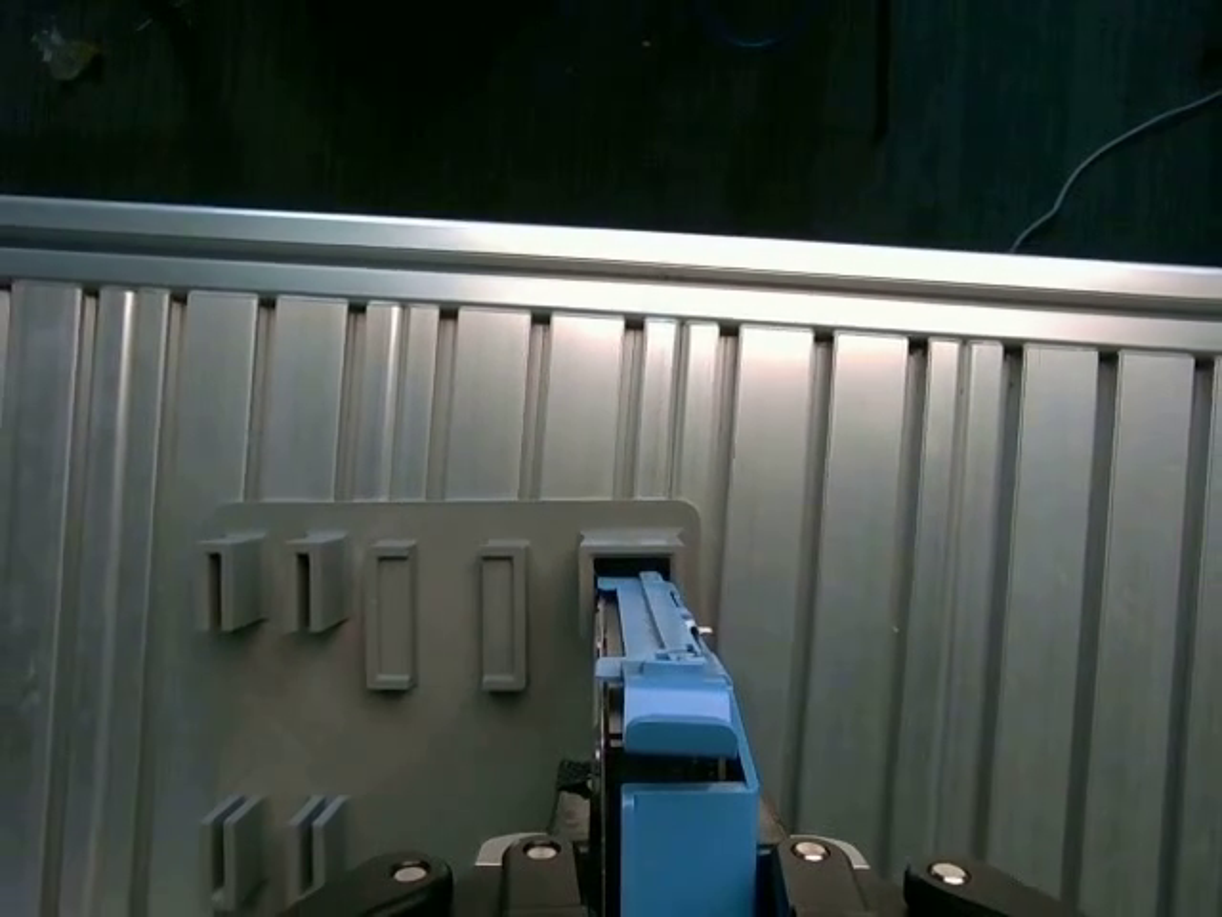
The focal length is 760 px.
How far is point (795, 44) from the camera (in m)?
1.135
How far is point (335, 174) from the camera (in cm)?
115.5
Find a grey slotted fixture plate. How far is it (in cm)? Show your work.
Position in the image: (434, 707)
Edges: (448, 503), (451, 860)
Span in pixels = √((451 − 448)² + (860 − 503)²) = 357 px
Physical span ≈ 15.0 cm
Depth = focal length × physical span ÷ span in pixels = 760 × 15.0 ÷ 357 = 31.9 cm
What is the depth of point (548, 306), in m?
0.319
